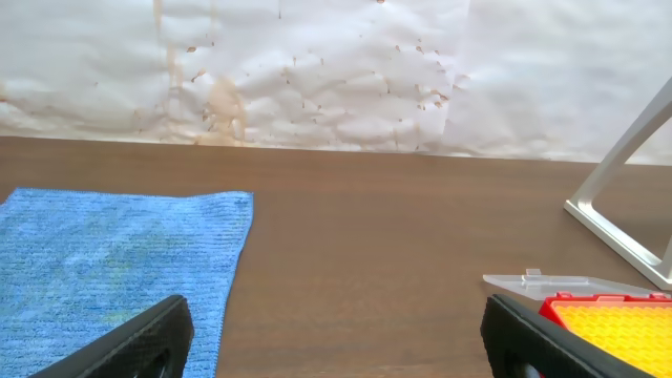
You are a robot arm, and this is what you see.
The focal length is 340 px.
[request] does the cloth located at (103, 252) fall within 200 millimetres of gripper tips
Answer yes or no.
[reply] no
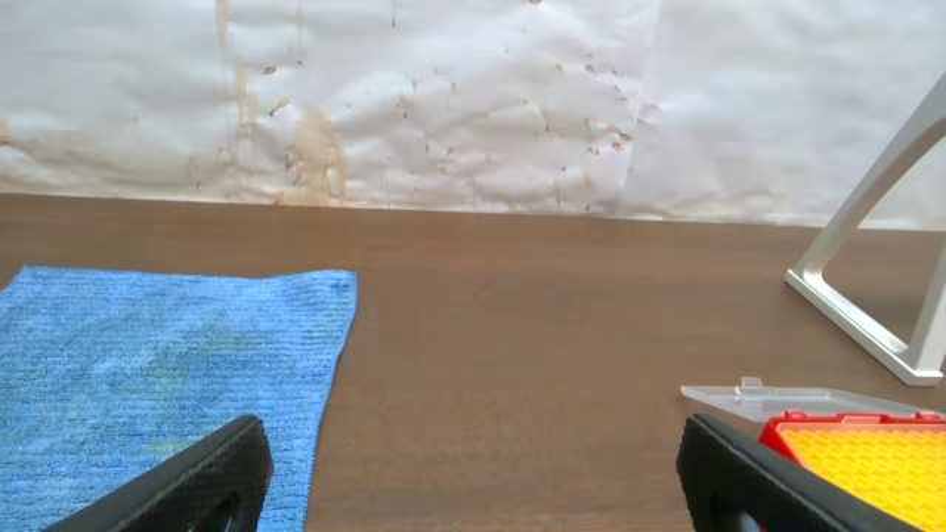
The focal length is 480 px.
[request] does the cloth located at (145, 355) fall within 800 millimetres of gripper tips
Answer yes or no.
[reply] yes
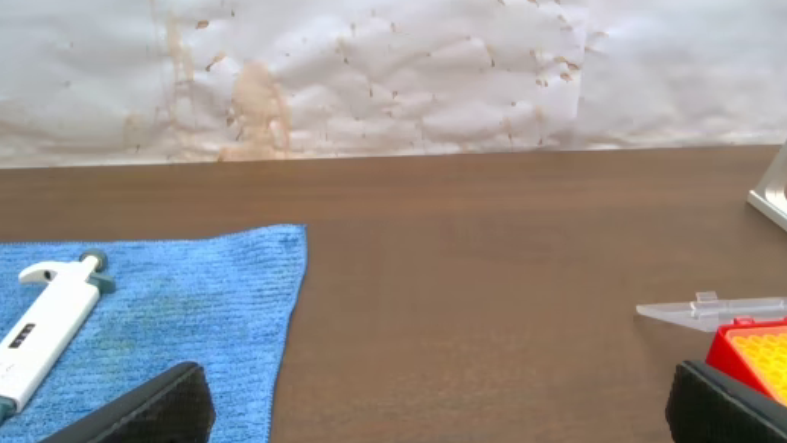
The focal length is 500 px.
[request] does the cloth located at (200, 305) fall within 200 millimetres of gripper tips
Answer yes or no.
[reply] no
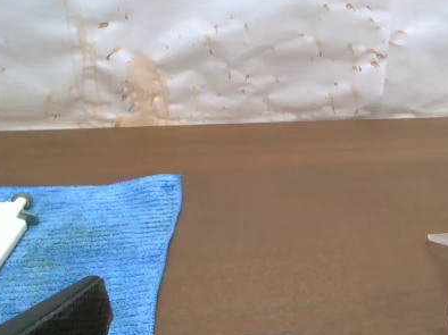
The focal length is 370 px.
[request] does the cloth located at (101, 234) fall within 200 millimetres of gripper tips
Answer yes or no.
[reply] no
